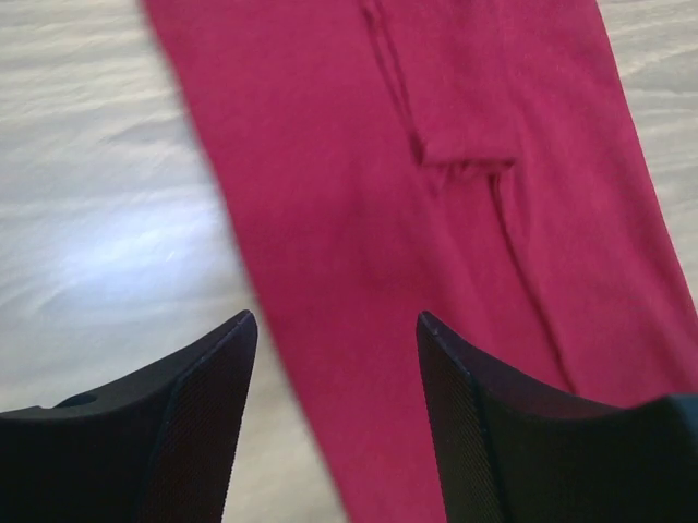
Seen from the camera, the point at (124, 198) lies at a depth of 21.0 cm.
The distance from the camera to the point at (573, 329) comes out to 26.2 cm.
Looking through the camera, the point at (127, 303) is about 21.4 cm away.
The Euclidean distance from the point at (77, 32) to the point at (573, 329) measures 31.3 cm.
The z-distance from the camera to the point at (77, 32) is 20.2 cm.
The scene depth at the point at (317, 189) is 22.6 cm.
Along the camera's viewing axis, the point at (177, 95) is 21.2 cm out.
